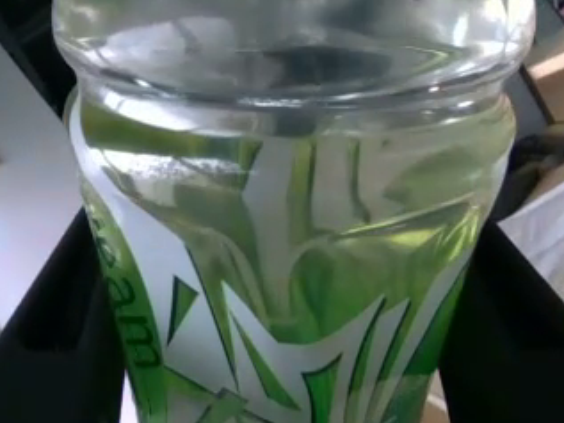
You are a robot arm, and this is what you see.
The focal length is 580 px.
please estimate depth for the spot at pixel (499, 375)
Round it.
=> Around 0.08 meters
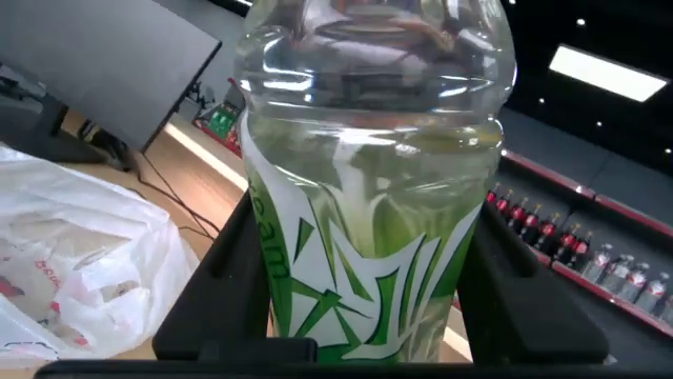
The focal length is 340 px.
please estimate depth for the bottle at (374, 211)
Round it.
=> Around 0.07 meters
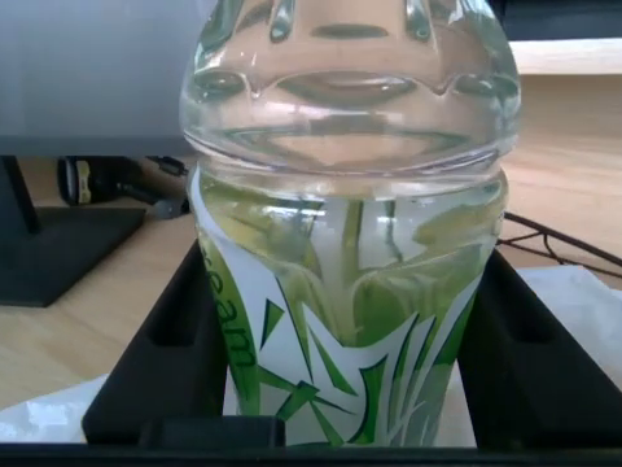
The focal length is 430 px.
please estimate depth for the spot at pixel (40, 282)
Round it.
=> Around 0.34 meters
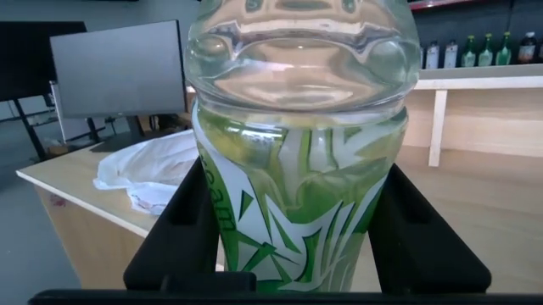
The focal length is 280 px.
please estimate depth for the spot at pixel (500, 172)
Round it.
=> Around 0.50 meters
